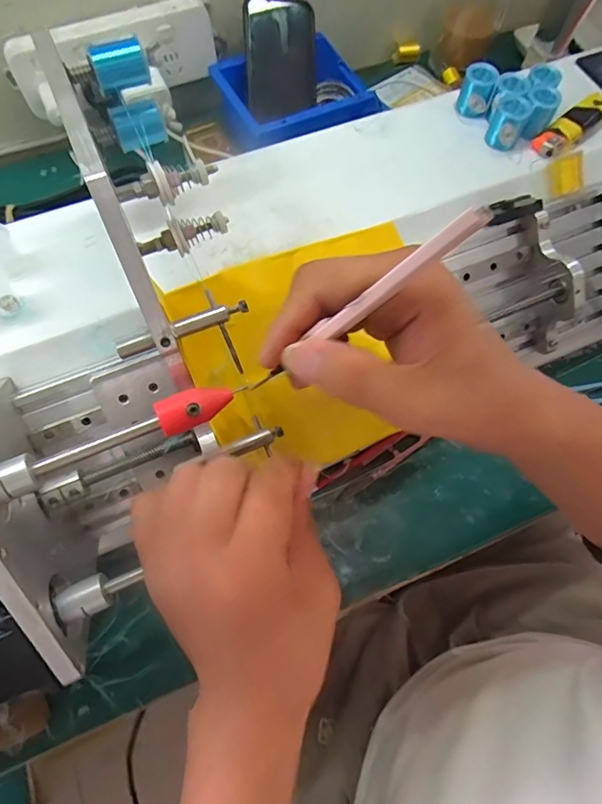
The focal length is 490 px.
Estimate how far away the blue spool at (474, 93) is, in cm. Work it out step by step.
Edges: (486, 62), (469, 118)
Actual size across the view ≈ 4.8 cm
Apparent size = √((486 - 469)² + (118 - 62)²) = 59 px
Depth = focal length · actual size / apparent size = 490 · 4.8 / 59 = 39.9 cm
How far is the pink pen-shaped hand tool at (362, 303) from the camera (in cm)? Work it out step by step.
Edges: (251, 389), (489, 209)
Actual size across the view ≈ 13.3 cm
Apparent size = √((489 - 251)² + (389 - 209)²) = 298 px
Depth = focal length · actual size / apparent size = 490 · 13.3 / 298 = 21.9 cm
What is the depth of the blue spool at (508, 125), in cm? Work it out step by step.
Edges: (519, 95), (494, 149)
Actual size across the view ≈ 4.7 cm
Apparent size = √((519 - 494)² + (149 - 95)²) = 60 px
Depth = focal length · actual size / apparent size = 490 · 4.7 / 60 = 38.4 cm
